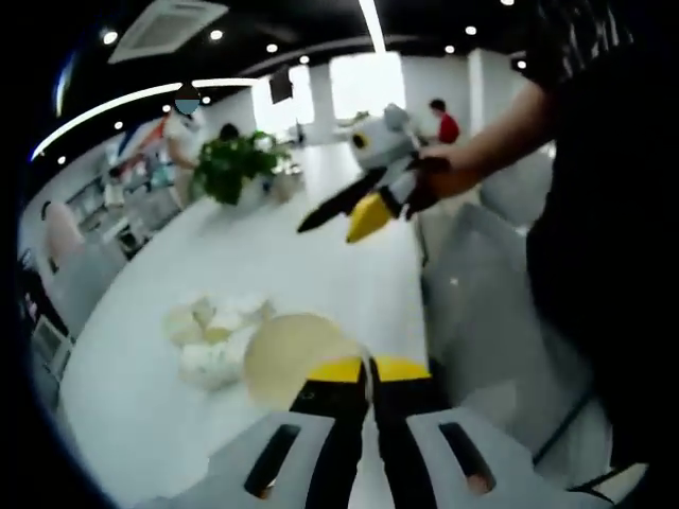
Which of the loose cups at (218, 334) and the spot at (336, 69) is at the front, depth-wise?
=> the loose cups at (218, 334)
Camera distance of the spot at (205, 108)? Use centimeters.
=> approximately 365.2 centimeters
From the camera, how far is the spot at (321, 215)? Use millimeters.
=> approximately 298 millimeters
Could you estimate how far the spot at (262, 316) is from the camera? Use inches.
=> approximately 10.5 inches
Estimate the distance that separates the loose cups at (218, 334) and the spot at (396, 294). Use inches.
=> approximately 11.2 inches
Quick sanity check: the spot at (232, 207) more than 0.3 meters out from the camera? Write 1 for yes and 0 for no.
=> 1
